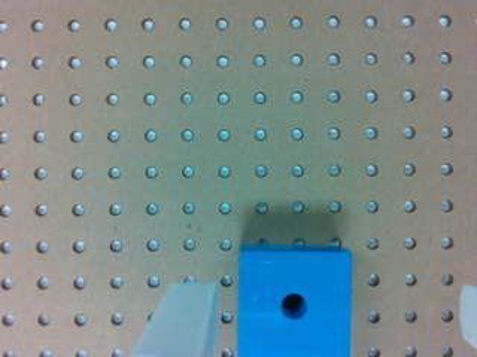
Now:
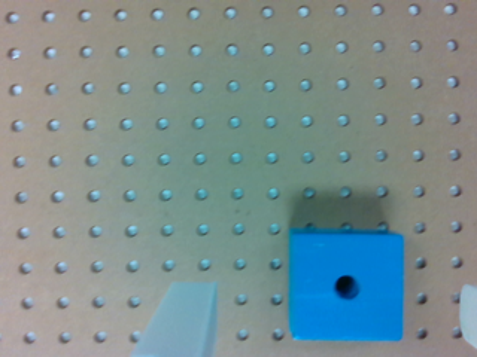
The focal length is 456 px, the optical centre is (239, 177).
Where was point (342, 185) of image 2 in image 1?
[295, 199]
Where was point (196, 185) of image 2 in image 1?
[146, 198]
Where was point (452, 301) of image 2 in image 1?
[406, 320]
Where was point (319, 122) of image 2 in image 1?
[273, 136]
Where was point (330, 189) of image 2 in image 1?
[283, 204]
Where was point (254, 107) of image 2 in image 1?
[207, 120]
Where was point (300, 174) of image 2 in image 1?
[253, 189]
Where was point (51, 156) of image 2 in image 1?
out of view
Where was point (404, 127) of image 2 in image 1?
[359, 141]
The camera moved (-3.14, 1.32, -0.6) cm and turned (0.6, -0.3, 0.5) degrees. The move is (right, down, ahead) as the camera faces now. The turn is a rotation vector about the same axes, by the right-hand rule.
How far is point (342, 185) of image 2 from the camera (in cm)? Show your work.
In image 1: (295, 199)
Lens distortion: small
Corrected for the turn = (295, 199) rotated by (-0.6, 0.3, -0.5) degrees = (298, 203)
Shift in x = 298 - 342 = -44 px
Pixels from centre = 298 - 239 = 59 px
Depth = (focal length * move right - pixels from centre * move ahead) / shift = (456 * (-3.14) - 59 * (-0.6)) / (-44) = (-1431.84 - (-35.4)) / (-44) = -1396.44 / (-44) = 31.7 cm
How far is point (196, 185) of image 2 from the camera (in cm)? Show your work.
In image 1: (146, 198)
Lens distortion: small
Corrected for the turn = (146, 198) rotated by (-0.6, 0.3, -0.5) degrees = (149, 204)
Shift in x = 149 - 196 = -47 px
Pixels from centre = 149 - 239 = -90 px
Depth = (focal length * move right - pixels from centre * move ahead) / shift = (456 * (-3.14) - (-90) * (-0.6)) / (-47) = (-1431.84 - 54) / (-47) = -1485.84 / (-47) = 31.6 cm
